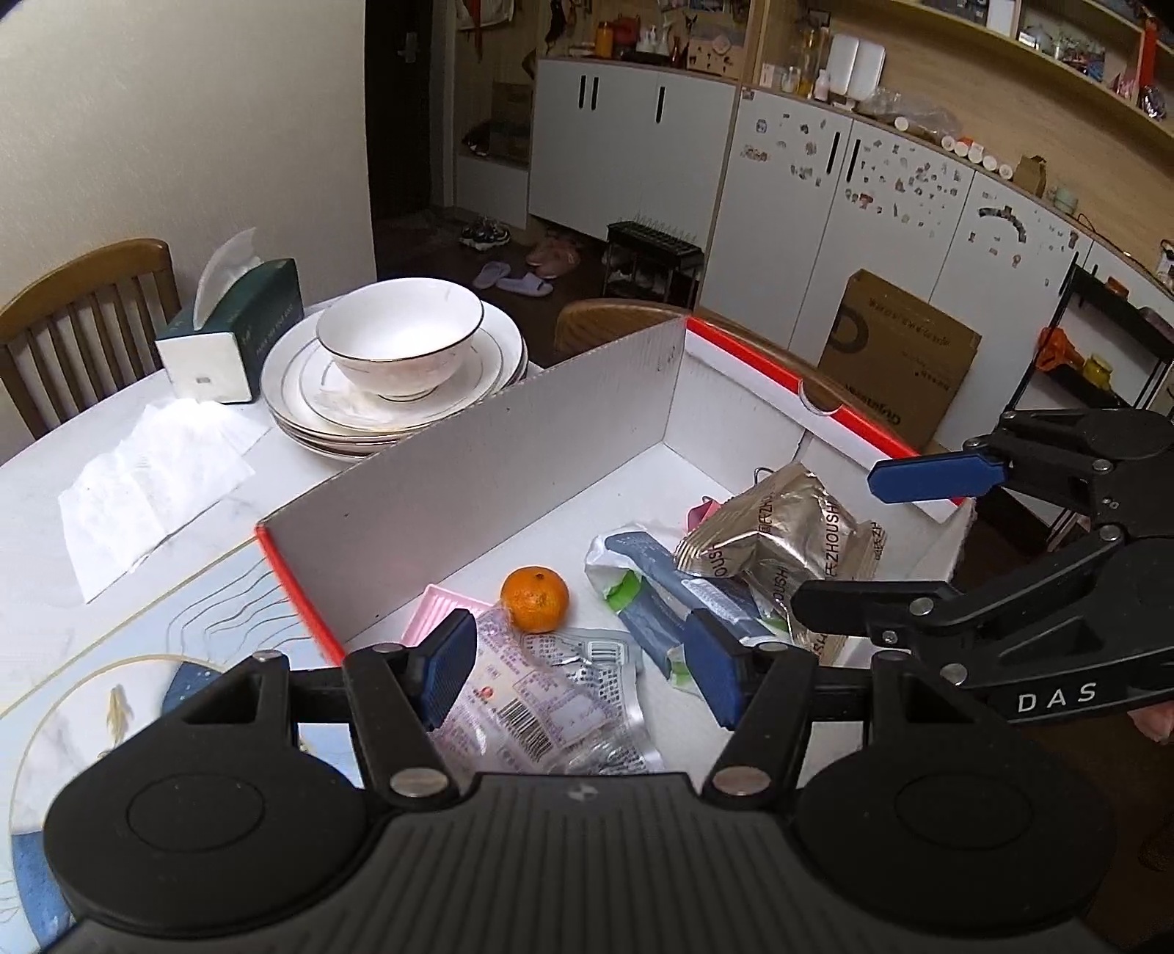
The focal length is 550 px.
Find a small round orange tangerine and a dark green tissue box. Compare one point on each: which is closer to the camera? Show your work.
Small round orange tangerine: pixel (534, 599), depth ≈ 27.8 cm
Dark green tissue box: pixel (235, 331), depth ≈ 36.6 cm
Comparison: 27.8 < 36.6
Answer: small round orange tangerine
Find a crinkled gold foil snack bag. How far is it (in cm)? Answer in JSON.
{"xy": [778, 536], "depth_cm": 24.0}
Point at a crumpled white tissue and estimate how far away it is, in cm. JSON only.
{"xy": [147, 485], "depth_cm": 33.2}
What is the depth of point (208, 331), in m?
0.358
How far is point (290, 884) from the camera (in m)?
0.038
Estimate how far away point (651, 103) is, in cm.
169.4
